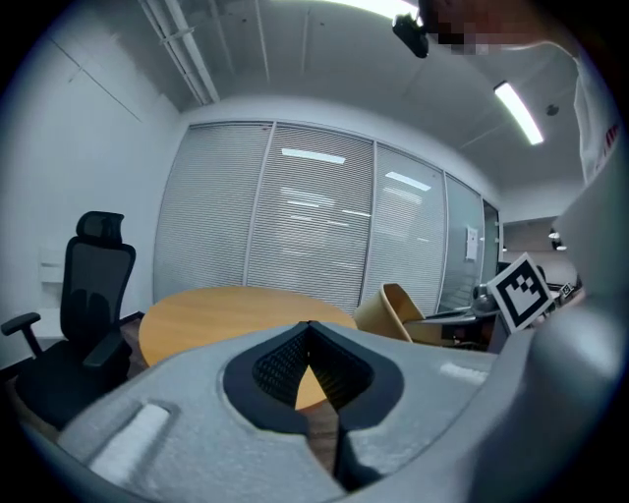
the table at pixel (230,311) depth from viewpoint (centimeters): 64
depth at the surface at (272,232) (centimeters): 127
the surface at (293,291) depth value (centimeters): 129
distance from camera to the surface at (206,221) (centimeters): 120
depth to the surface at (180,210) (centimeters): 116
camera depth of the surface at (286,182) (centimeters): 128
